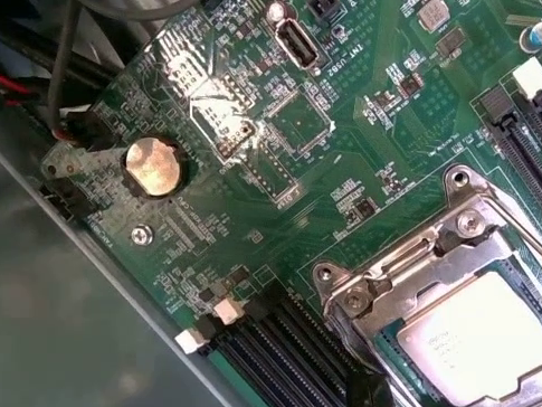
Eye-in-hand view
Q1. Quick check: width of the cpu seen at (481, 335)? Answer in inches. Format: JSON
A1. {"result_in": 1.7}

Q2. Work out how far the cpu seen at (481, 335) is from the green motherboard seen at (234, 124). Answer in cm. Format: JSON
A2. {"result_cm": 11.0}

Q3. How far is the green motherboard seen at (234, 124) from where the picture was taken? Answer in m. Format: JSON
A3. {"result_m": 0.147}

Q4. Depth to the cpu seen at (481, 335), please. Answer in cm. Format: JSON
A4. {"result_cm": 14.9}

